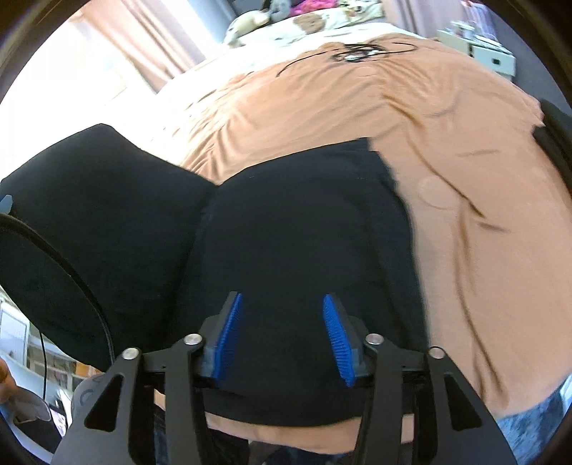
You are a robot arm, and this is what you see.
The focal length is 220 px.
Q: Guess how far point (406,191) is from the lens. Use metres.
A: About 0.229 m
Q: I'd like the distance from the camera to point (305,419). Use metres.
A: About 0.132 m
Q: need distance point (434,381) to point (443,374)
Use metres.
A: About 0.005 m
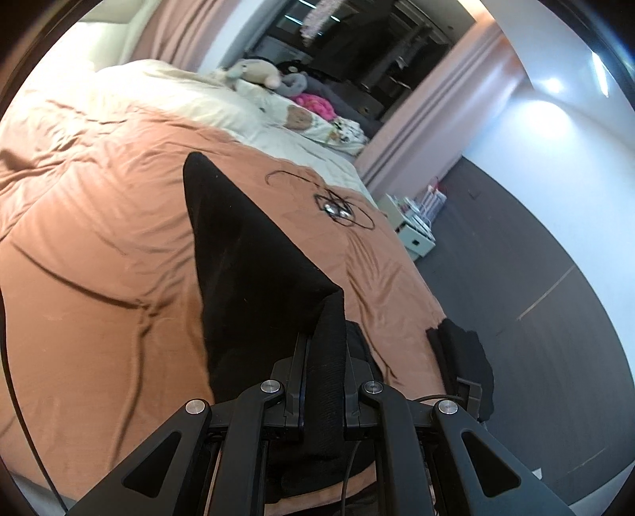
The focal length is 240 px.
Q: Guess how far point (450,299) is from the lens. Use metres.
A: About 1.487 m
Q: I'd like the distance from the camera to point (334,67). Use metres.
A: About 1.281 m
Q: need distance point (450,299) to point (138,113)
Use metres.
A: About 1.941 m
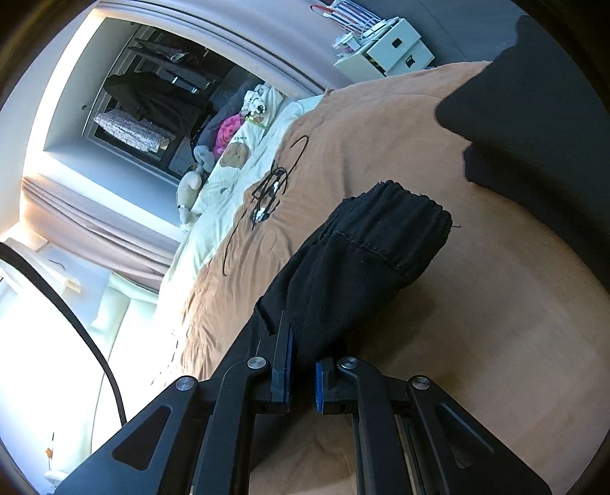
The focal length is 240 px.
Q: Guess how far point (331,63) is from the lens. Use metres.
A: About 1.056 m
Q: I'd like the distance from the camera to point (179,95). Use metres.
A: About 1.259 m
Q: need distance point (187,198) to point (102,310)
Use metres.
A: About 1.030 m
